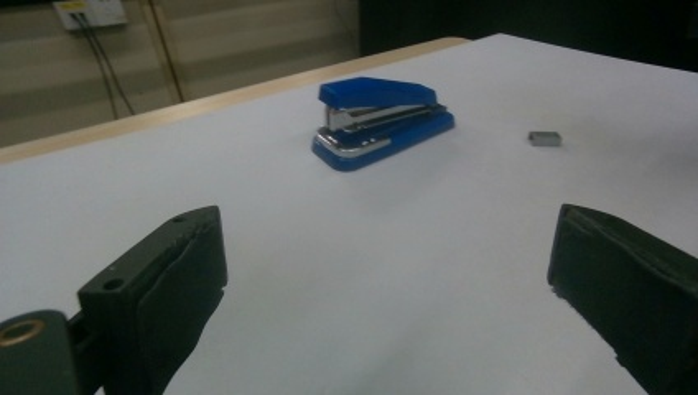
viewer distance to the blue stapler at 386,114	0.304 m.
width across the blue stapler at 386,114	0.062 m.
